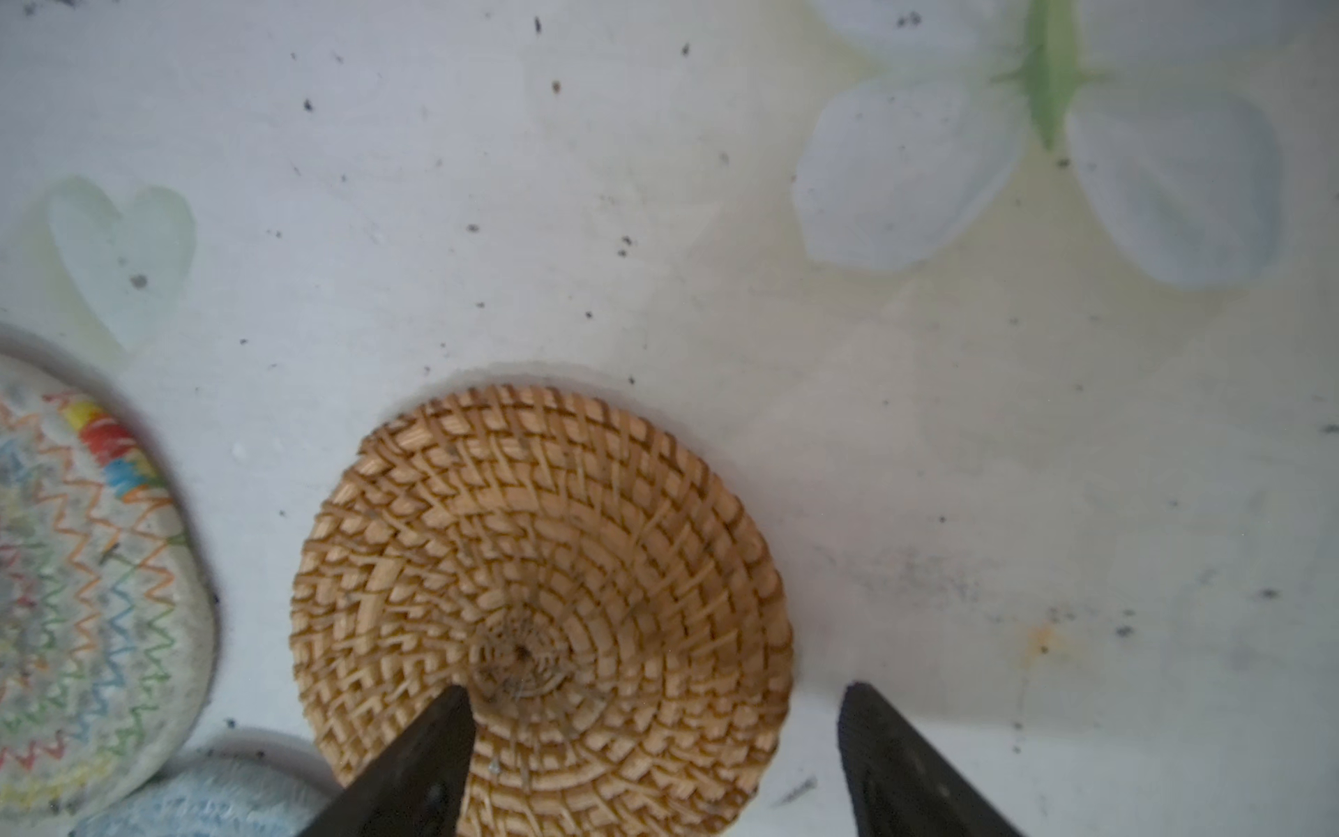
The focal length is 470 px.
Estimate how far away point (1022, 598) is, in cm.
9.5
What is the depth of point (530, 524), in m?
0.097
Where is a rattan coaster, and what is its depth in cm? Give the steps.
Pixel: (537, 559)
Endpoints: (293, 611), (785, 611)
Apparent span = 785 - 293 = 492 px
True span ≈ 10.7 cm
Depth = focal length × true span / apparent span = 470 × 10.7 / 492 = 10.2 cm
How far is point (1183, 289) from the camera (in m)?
0.087
